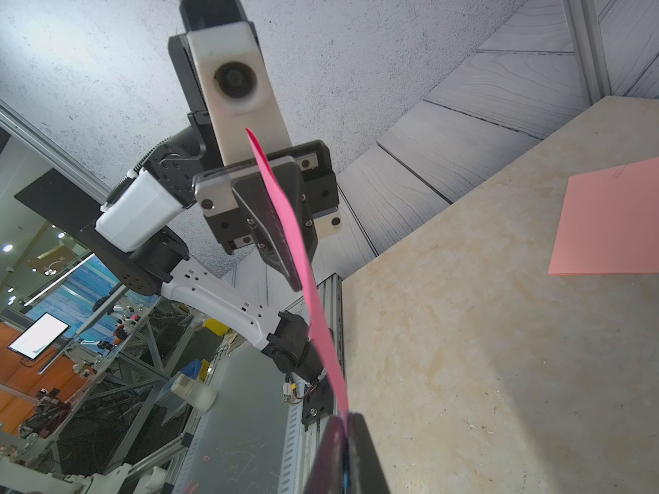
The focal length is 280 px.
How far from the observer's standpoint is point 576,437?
24.8cm

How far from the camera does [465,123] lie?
0.605m

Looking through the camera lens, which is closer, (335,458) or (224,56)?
(335,458)

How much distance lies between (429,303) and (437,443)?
0.214m

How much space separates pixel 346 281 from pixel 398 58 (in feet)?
1.576

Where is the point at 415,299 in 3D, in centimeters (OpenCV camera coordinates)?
(16.7, 9.6, 51.9)

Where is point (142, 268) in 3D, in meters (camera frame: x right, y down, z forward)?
(-0.269, 0.030, 0.419)

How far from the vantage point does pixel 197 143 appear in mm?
270

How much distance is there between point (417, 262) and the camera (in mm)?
586

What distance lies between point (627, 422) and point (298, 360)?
1.414 ft

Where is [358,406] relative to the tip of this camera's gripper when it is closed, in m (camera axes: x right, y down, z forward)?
(0.044, 0.194, 0.357)

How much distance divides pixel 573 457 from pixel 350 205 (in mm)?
574

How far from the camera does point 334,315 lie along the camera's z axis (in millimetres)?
645

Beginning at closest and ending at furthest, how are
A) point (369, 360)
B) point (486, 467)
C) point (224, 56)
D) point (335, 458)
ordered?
point (335, 458), point (224, 56), point (486, 467), point (369, 360)

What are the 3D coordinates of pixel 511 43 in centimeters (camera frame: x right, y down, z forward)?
(35.8, -37.0, 54.1)

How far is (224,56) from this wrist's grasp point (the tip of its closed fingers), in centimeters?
15.7

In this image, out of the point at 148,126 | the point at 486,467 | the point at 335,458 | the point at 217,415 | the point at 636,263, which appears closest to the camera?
the point at 335,458

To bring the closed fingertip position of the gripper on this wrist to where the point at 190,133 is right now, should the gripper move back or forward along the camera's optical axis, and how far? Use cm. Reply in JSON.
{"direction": "forward", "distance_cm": 17.9}

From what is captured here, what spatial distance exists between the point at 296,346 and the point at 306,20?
0.572 m

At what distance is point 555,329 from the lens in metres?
0.322

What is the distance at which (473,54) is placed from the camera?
1.824 ft

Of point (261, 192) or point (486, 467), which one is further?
point (486, 467)

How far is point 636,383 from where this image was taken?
24.3 cm

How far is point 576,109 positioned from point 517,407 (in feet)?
1.995

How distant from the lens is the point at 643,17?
428 mm

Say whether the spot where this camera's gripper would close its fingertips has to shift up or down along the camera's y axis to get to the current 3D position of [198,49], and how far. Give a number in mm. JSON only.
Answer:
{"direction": "up", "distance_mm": 139}
